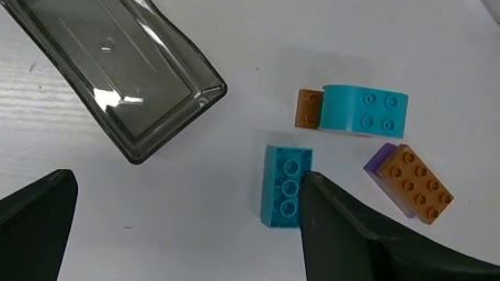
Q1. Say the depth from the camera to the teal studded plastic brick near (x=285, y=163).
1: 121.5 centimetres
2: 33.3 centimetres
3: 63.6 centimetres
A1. 2: 33.3 centimetres

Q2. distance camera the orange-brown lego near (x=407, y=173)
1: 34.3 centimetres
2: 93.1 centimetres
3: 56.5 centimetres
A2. 1: 34.3 centimetres

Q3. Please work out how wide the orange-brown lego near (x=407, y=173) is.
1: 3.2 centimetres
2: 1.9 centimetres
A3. 1: 3.2 centimetres

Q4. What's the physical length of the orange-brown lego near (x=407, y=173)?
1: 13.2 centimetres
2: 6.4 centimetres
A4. 2: 6.4 centimetres

